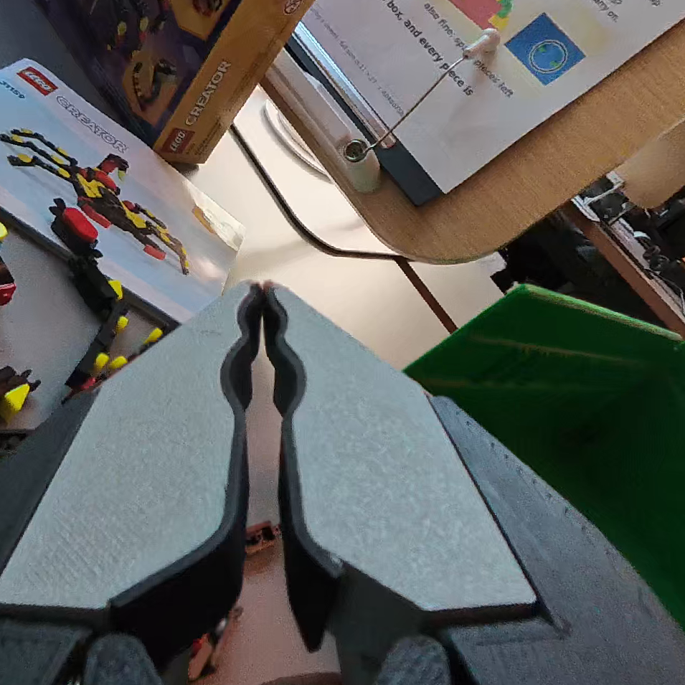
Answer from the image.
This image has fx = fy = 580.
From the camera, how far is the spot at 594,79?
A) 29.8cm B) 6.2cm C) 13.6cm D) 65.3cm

A) 29.8cm

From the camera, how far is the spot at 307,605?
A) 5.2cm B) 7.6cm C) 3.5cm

B) 7.6cm

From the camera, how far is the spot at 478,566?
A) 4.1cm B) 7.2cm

B) 7.2cm

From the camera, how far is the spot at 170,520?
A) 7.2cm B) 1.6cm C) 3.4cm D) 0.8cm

A) 7.2cm

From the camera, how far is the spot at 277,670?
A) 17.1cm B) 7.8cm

A) 17.1cm

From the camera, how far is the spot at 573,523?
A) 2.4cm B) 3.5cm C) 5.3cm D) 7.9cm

D) 7.9cm

